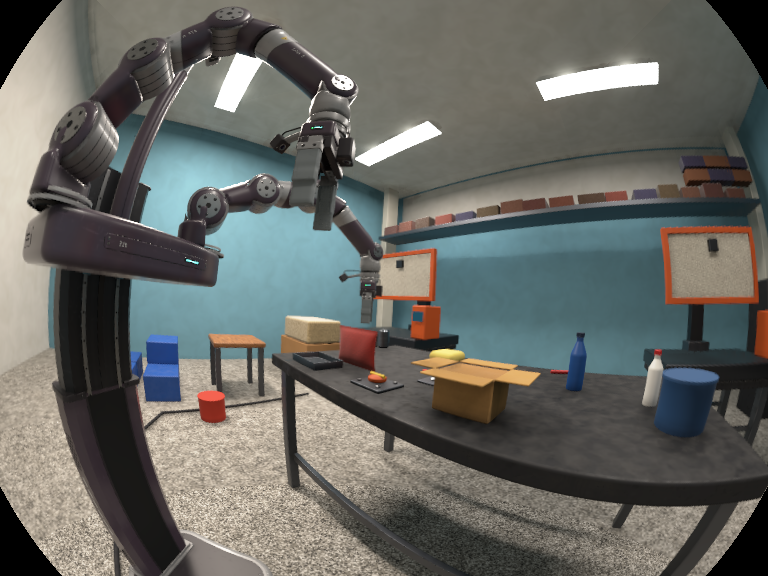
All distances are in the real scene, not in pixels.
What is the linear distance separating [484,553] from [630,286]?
4.395 metres

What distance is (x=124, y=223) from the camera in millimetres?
228

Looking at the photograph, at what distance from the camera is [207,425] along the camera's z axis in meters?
1.641

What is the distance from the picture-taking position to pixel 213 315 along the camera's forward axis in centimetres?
373.7

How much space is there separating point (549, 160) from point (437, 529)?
5.692 m

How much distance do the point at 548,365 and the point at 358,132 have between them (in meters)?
5.325

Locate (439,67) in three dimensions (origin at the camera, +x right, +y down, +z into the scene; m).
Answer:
(0.697, -2.768, 2.395)

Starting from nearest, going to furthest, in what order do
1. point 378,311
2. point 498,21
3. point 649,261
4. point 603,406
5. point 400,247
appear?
point 603,406
point 498,21
point 649,261
point 378,311
point 400,247

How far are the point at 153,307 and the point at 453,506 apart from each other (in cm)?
457.3

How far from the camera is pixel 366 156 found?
463.2 centimetres

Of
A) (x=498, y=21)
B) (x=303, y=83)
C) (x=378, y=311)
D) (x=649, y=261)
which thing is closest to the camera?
(x=303, y=83)

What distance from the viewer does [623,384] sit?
69.6cm

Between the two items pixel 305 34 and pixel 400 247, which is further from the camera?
pixel 400 247

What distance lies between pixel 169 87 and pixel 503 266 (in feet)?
17.142

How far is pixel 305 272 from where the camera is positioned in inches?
197.90

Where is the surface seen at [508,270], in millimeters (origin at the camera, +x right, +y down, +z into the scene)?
(2403, -338, 4632)

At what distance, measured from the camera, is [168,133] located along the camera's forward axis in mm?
2881

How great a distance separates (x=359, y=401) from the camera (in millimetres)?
727

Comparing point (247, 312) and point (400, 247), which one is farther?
point (400, 247)

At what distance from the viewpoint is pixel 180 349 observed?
3283 mm

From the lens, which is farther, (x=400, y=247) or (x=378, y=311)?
(x=400, y=247)

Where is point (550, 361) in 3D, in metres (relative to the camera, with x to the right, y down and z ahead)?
(2.959, 1.306, 3.851)

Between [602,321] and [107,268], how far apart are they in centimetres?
506.9
